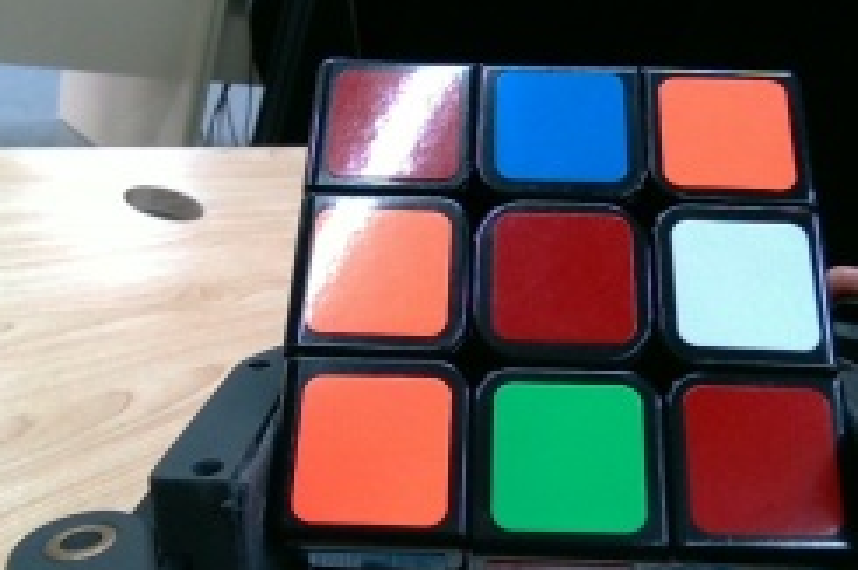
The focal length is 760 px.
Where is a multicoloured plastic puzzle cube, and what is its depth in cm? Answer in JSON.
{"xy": [562, 410], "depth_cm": 8.7}
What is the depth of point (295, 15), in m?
1.417
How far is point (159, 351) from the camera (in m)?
0.355
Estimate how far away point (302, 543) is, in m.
0.084
